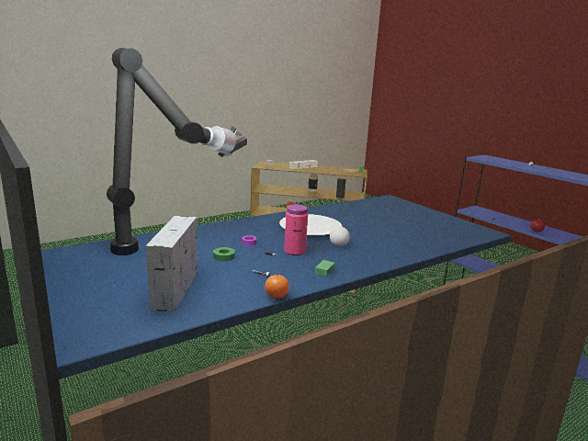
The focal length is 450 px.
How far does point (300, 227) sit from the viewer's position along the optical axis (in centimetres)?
140.4

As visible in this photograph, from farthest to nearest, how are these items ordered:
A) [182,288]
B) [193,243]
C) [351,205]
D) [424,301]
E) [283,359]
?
1. [351,205]
2. [193,243]
3. [182,288]
4. [424,301]
5. [283,359]

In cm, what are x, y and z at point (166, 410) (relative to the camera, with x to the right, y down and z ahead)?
(-17.8, 26.5, 63.6)

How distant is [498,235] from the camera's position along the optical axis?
171.6 cm

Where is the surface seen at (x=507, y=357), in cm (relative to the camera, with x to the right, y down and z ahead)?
(58.2, 37.4, 123.9)

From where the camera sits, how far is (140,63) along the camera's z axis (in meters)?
1.246

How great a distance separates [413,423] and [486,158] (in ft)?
6.330

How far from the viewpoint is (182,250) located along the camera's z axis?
111.2 cm

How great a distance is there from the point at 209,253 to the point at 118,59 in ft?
1.989

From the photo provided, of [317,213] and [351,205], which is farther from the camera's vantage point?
[351,205]

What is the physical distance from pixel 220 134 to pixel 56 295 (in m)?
0.658

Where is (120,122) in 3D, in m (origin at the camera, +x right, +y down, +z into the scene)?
(-0.485, -0.274, 1.273)

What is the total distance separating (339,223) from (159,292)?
0.818 metres

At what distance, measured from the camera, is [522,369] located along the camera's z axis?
52.04 inches

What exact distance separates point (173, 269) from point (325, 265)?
1.521 feet

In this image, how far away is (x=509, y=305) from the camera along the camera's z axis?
115.3cm

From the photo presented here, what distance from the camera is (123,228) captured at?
1359 mm

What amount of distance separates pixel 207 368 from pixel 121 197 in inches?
31.26

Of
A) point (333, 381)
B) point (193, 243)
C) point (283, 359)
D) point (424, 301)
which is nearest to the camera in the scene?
point (283, 359)

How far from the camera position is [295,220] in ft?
4.575

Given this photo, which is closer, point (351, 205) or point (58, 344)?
point (58, 344)

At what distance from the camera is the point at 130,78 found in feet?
4.106
